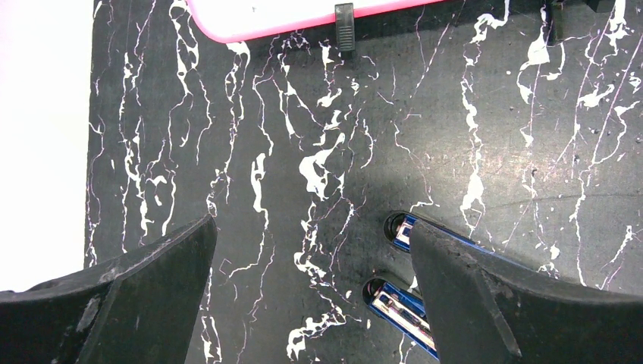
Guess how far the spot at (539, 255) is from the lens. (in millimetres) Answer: Around 233 millimetres.
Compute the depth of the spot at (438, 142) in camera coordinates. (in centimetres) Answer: About 25.2 centimetres from the camera.
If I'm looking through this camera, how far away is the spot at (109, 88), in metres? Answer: Close to 0.342 metres.
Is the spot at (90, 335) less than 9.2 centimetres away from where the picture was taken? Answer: yes
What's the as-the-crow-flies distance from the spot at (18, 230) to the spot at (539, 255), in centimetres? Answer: Close to 46.4 centimetres.
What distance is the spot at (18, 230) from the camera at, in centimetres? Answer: Looks like 32.1 centimetres.
